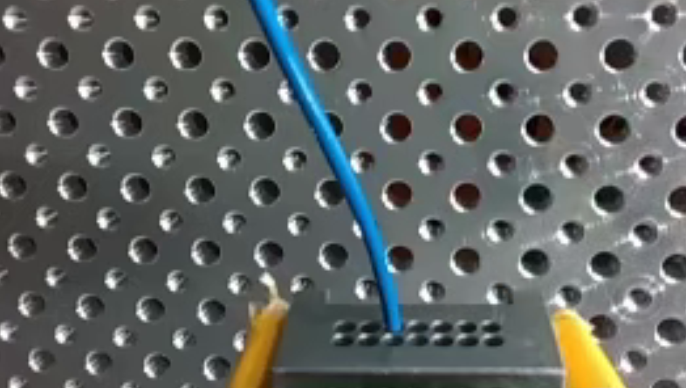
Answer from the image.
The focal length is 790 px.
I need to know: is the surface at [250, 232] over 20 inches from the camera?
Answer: No.
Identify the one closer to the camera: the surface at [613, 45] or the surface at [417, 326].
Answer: The surface at [417, 326].
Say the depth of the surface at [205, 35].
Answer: ~9.0 inches.
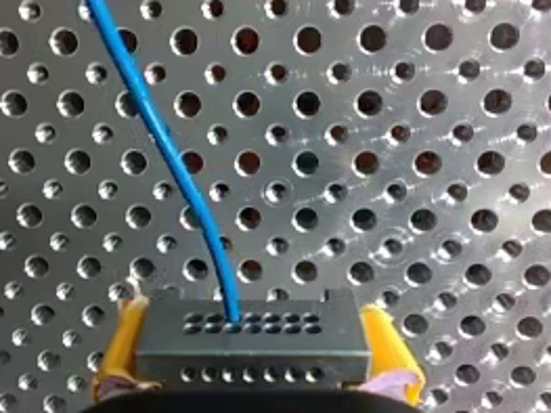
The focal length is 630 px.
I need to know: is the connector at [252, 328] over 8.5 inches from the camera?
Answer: No.
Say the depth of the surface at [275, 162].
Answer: ~8.6 inches.
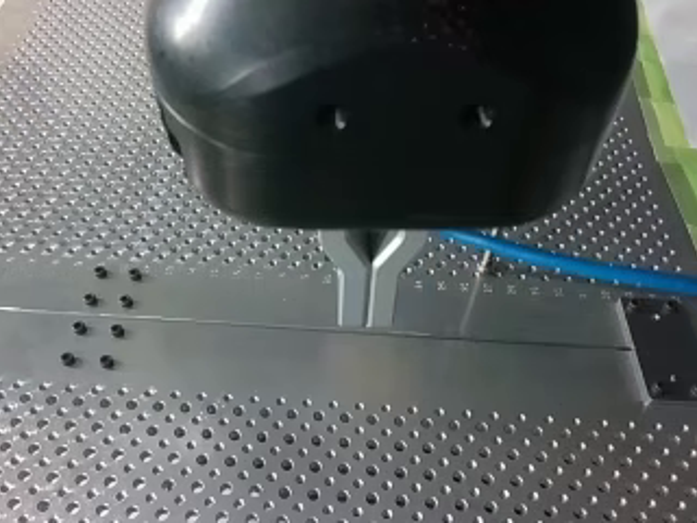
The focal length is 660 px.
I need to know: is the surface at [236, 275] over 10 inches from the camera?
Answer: Yes.
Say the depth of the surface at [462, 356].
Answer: ~20.9 inches.
